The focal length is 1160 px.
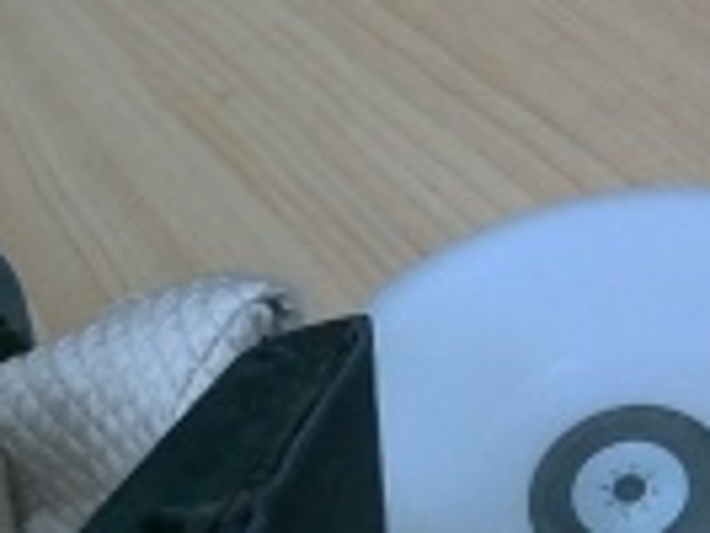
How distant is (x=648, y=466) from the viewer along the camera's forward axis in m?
0.10

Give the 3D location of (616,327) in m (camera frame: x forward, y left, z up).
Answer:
(0.117, -0.027, -0.006)

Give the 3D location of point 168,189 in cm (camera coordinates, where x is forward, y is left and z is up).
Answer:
(36.4, 5.1, 2.2)

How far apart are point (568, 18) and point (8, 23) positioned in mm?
211

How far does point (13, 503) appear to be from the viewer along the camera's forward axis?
0.13 metres

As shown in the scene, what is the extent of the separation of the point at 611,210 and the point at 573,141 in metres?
0.20

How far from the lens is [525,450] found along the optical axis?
0.363ft

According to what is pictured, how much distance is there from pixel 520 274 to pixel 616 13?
24.9cm

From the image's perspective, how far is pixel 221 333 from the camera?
0.13 meters

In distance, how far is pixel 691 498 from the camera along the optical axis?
0.10 m

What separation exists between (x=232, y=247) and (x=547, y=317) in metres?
0.22

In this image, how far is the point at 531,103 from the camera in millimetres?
338

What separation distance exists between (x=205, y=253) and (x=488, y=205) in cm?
8.0

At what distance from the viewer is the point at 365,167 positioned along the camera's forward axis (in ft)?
1.12

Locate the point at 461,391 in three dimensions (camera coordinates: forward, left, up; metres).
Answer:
(0.119, -0.011, -0.013)

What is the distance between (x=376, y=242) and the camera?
319 millimetres

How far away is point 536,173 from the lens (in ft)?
1.04
